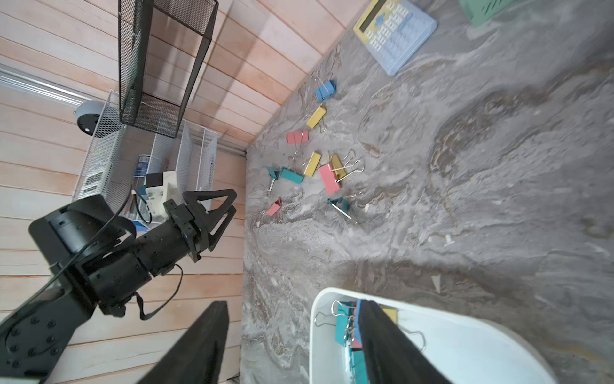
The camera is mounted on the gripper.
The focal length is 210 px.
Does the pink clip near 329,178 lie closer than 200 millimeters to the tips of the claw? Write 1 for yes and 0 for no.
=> 0
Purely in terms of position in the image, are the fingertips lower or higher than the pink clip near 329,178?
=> lower
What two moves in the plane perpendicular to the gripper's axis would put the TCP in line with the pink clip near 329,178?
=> right 63 millimeters, down 77 millimeters
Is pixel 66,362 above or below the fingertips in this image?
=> below
